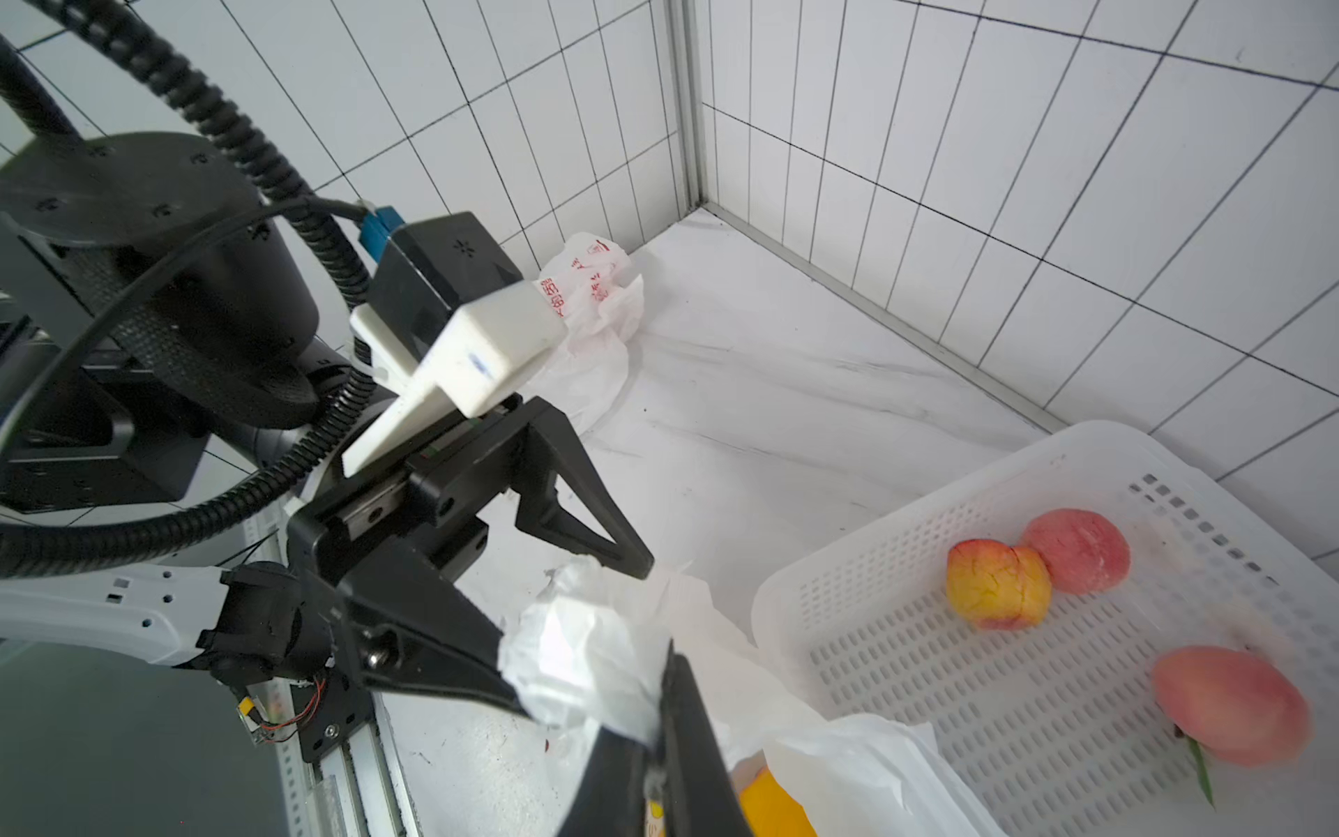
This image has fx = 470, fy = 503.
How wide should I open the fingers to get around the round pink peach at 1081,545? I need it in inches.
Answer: Best guess: 2.4 inches.
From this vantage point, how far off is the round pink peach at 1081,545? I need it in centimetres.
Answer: 37.6 centimetres from the camera.
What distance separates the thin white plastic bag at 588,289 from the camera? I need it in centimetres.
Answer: 59.3 centimetres.
